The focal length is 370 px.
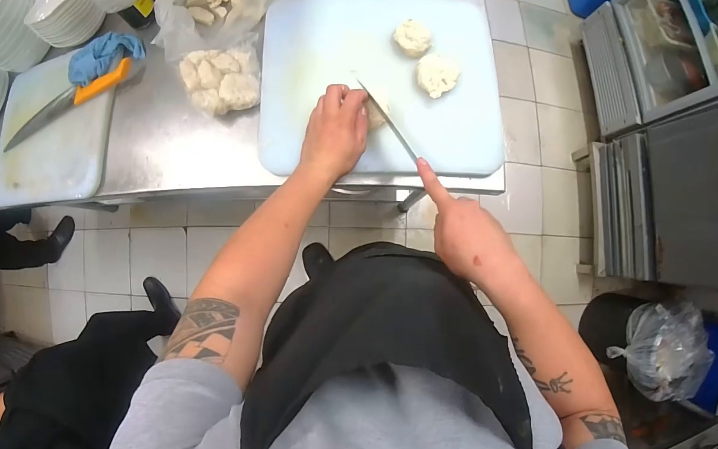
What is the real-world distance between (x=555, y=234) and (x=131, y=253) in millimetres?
1787

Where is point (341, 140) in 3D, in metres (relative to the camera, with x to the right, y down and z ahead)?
(-0.024, -0.114, 0.488)

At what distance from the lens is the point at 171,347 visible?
26.4 centimetres

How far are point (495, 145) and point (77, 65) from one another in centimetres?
79.4

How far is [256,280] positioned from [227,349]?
89 millimetres

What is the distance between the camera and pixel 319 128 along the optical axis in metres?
0.503

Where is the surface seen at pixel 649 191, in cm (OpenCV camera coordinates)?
(95.8, -14.3, 92.5)

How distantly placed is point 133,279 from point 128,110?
103.1 cm

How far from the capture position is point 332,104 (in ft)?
1.621

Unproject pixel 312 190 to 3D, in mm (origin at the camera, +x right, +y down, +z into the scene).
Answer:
(-61, -45, 475)

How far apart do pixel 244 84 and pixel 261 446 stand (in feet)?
1.706

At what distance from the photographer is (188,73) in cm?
50.0

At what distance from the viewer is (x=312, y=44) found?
1.803 ft

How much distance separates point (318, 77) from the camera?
0.549 metres

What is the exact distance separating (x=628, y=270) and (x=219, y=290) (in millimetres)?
1324

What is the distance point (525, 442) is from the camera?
0.193m

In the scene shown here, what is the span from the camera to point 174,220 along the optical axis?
1377mm

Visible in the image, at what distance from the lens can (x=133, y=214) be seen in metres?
1.351
